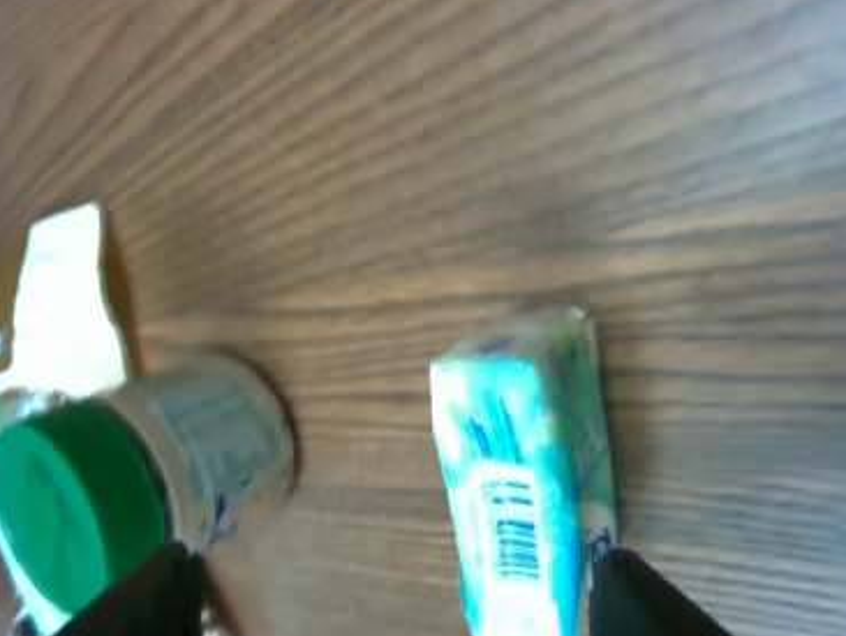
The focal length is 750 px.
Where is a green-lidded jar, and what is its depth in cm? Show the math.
Pixel: (149, 466)
Edge pixels: (4, 537), (280, 406)
Size in pixels = √((280 - 4)² + (537 - 406)²) = 306 px
True size ≈ 10.2 cm
Depth = focal length × true size / size in pixels = 750 × 10.2 / 306 = 25.0 cm
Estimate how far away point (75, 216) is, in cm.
32.2
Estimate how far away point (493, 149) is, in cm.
20.9
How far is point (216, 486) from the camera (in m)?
0.25
